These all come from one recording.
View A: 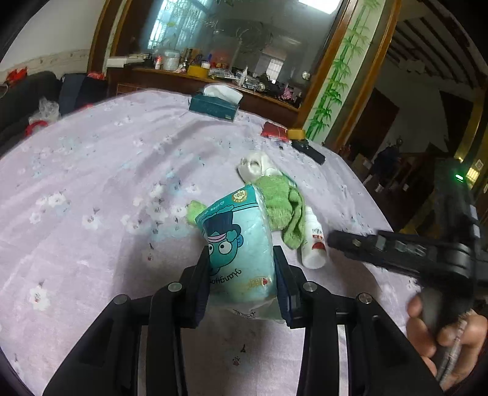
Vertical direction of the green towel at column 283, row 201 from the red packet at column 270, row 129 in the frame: down
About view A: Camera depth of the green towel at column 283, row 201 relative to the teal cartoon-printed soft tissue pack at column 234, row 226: farther.
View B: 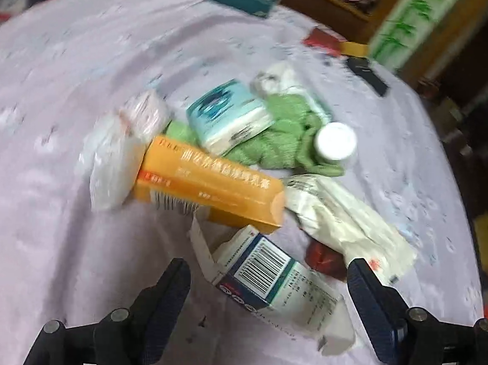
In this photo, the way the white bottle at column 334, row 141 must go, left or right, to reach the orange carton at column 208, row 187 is left.
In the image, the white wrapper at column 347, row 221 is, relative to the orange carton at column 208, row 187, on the right.
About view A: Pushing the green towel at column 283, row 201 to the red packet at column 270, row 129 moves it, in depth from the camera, farther
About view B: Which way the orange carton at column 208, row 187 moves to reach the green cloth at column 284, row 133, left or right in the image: right.
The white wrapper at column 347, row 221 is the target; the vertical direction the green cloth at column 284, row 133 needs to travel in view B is down.
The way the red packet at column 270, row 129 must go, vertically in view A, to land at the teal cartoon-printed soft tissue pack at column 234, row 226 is down.
